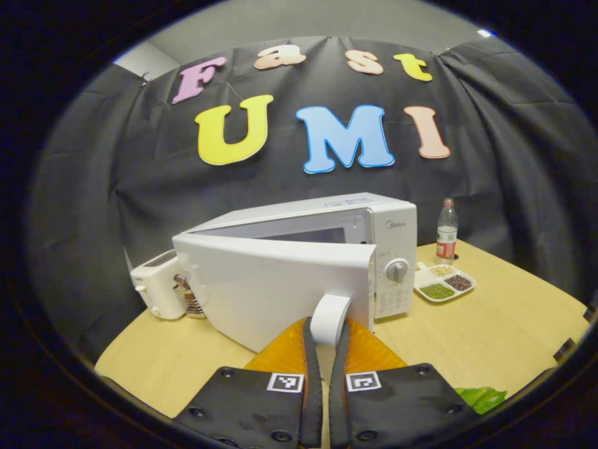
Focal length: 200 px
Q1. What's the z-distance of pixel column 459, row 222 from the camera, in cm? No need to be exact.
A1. Around 69 centimeters.

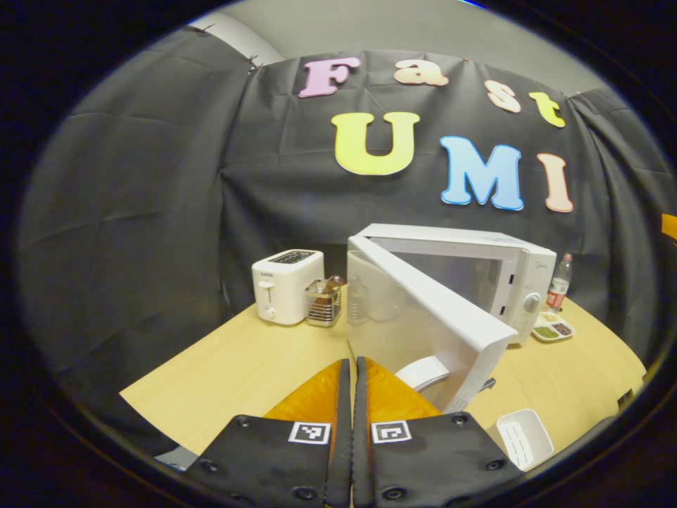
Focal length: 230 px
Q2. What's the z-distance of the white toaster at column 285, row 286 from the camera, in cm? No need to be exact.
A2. Around 54 centimeters.

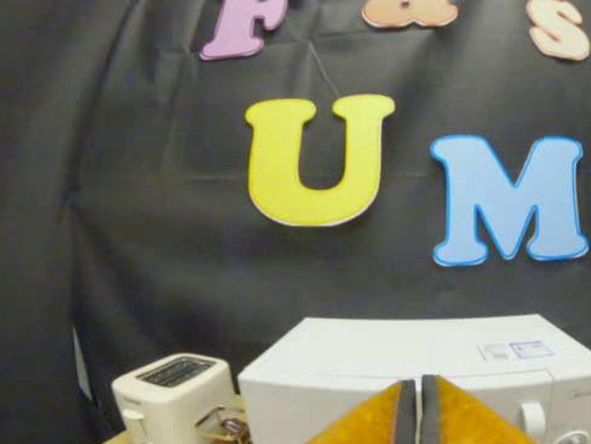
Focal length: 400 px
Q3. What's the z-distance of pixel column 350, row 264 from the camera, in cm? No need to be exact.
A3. Around 83 centimeters.

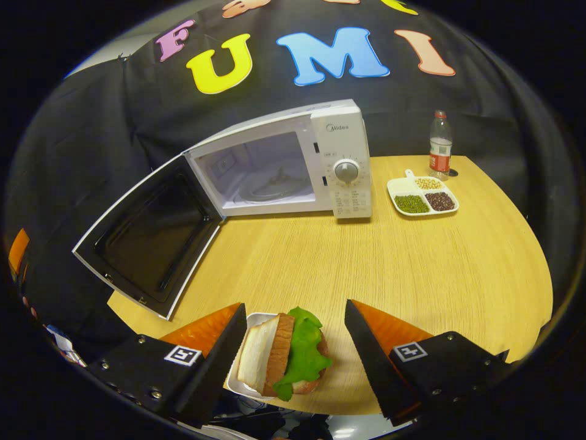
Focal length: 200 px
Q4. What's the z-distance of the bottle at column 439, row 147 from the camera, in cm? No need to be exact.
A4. Around 37 centimeters.

